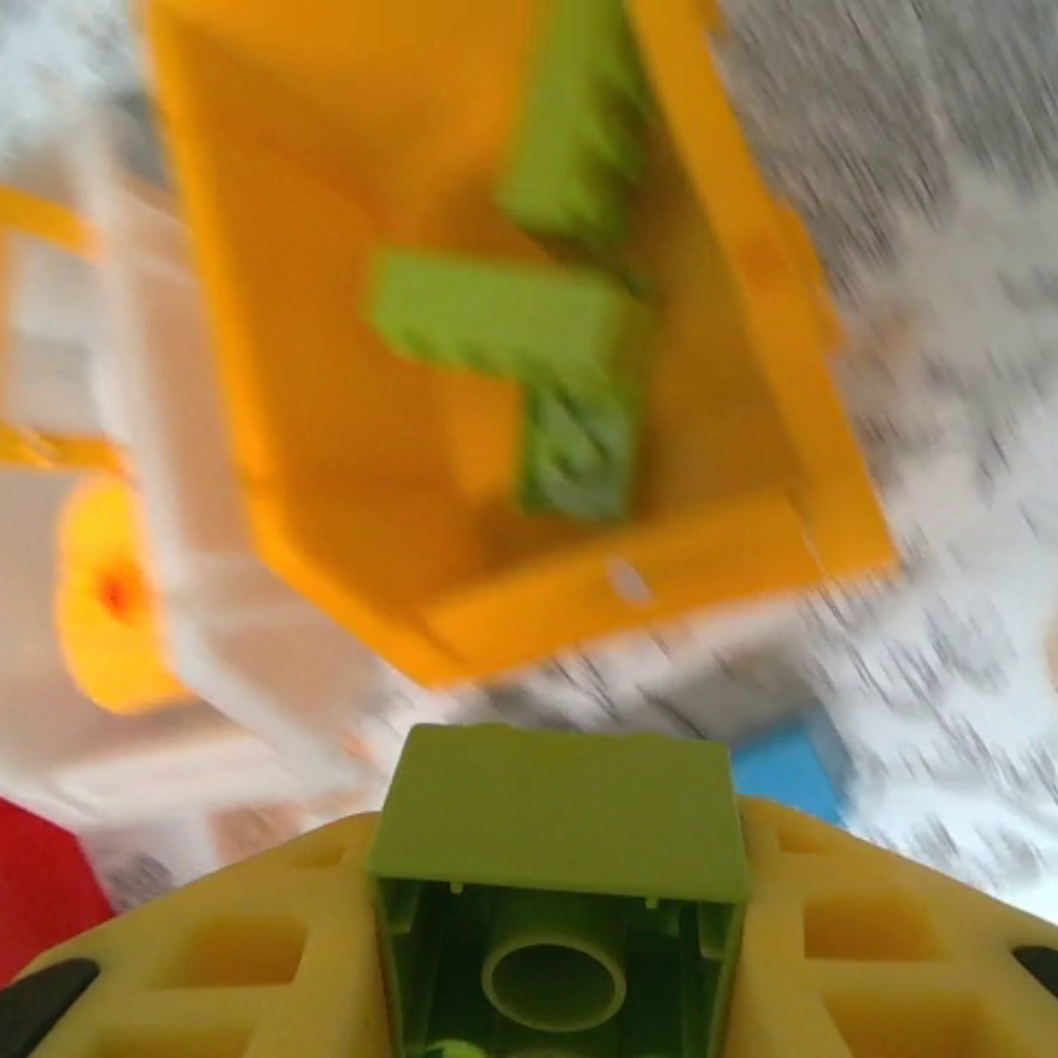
Does `assert z(the green lego at pixel <560, 876>) <= z(the green brick at pixel <541, 325>)` pass, with z the distance along the camera's optical axis? -> yes
In the OpenGL convention, where the camera looks down the negative z axis, which object has a z value nearer to zero, the green lego at pixel <560, 876> or the green brick at pixel <541, 325>? -> the green lego
